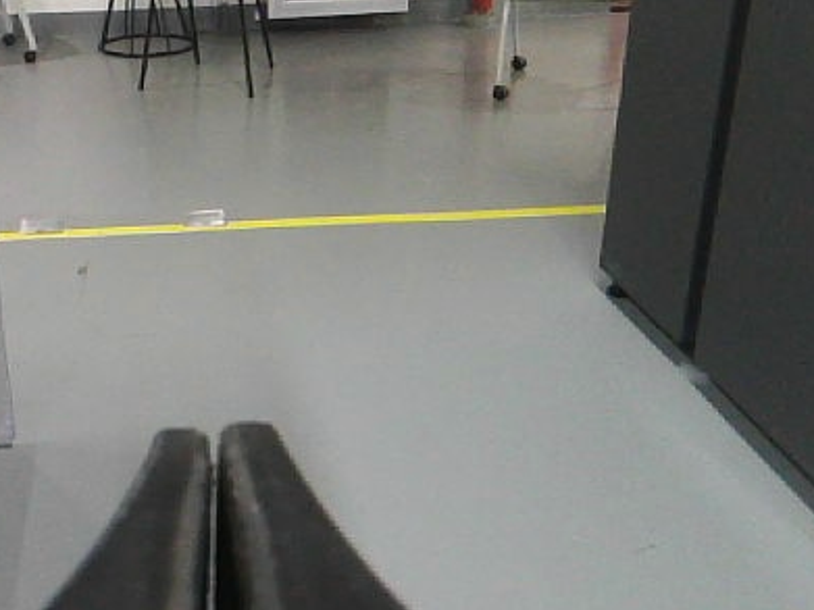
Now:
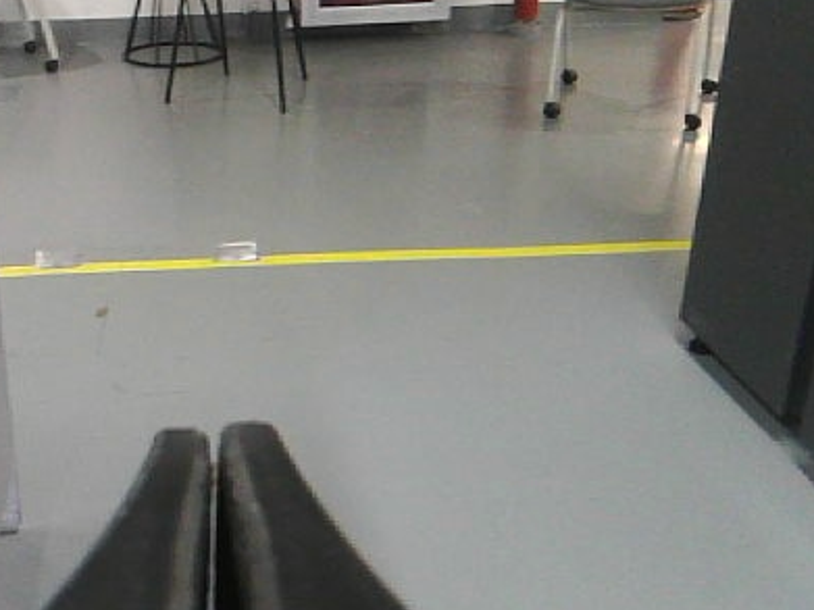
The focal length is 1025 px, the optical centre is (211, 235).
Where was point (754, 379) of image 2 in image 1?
[659, 314]
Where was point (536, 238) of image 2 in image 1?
[479, 204]
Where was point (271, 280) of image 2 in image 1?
[237, 242]
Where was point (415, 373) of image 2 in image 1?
[364, 317]
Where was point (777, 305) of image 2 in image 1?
[675, 245]
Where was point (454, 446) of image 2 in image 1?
[397, 374]
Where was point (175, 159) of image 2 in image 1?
[149, 139]
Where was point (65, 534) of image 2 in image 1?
[54, 448]
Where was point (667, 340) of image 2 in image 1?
[590, 287]
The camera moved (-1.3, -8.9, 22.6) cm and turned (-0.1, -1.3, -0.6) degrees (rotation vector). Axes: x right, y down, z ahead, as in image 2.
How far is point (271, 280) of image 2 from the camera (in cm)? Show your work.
In image 1: (237, 242)
Lens distortion: small
With the camera's turn undone = (237, 242) rotated by (0.1, 1.3, 0.6) degrees = (260, 241)
Disparity in y = 241 - 280 = -39 px
Pixels from centre = 241 - 235 = 6 px
Depth = (focal length · move down - pixels from centre · move ahead) / disparity = (1025 · (-8.9) - 6 · 22.6) / (-39) = (-9122.5 - 135.6) / (-39) = -9258.1 / (-39) = 237.4 cm
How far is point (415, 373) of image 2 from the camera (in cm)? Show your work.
In image 1: (364, 317)
Lens distortion: small
With the camera's turn undone = (364, 317) rotated by (0.1, 1.3, 0.6) degrees = (387, 317)
Disparity in y = 317 - 373 = -56 px
Pixels from centre = 317 - 235 = 82 px
Depth = (focal length · move down - pixels from centre · move ahead) / disparity = (1025 · (-8.9) - 82 · 22.6) / (-56) = (-9122.5 - 1853.2) / (-56) = -10975.7 / (-56) = 196.0 cm
